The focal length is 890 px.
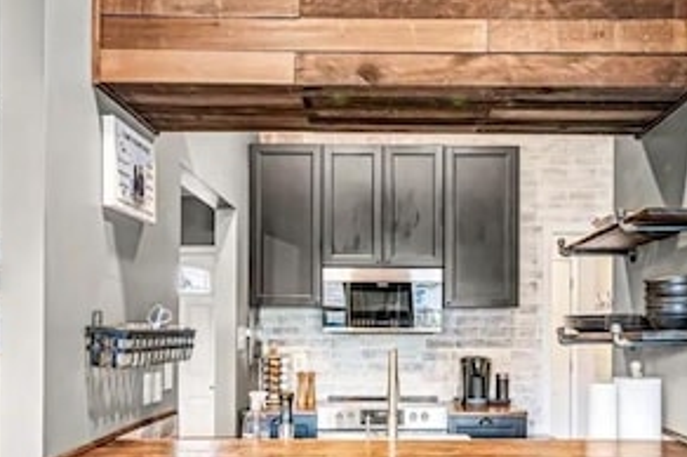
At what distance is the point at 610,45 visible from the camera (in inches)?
96.6

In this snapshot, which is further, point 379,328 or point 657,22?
point 379,328

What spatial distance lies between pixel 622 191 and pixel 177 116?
5.44 ft

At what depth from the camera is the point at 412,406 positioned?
5508mm

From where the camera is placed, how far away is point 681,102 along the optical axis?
2586mm

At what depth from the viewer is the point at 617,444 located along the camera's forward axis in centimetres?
263

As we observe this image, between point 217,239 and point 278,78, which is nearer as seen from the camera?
point 278,78

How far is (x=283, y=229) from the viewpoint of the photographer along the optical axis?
5722 millimetres

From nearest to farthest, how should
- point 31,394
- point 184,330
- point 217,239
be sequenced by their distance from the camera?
point 31,394 < point 184,330 < point 217,239

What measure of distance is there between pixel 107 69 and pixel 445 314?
12.0 ft

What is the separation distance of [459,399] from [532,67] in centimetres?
354

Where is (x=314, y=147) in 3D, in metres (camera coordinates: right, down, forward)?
(-0.18, -0.50, 5.77)

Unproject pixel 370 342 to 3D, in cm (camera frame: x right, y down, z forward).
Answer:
(18, 75, 582)

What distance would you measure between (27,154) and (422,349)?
12.9ft

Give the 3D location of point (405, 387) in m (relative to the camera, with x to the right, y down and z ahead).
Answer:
(0.41, 1.05, 5.79)

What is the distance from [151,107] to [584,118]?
1343 millimetres

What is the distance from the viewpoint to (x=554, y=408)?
5.55m

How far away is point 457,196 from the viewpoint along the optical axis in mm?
5671

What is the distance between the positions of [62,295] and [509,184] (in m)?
3.78

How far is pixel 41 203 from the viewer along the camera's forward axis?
87.9 inches

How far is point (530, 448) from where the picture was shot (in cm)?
253

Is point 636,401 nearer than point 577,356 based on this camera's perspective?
Yes

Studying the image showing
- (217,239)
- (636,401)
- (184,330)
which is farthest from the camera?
(217,239)
